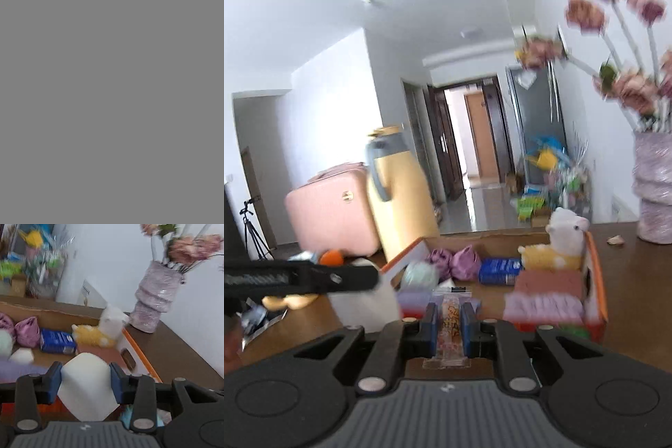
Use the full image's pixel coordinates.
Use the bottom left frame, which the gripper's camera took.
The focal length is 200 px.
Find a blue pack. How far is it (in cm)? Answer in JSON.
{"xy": [57, 341], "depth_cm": 41.8}
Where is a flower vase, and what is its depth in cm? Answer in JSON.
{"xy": [157, 297], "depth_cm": 62.3}
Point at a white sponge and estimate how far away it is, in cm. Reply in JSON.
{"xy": [86, 389], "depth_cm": 12.9}
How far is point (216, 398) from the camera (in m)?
0.068
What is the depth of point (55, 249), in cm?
219.2
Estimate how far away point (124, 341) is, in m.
0.457
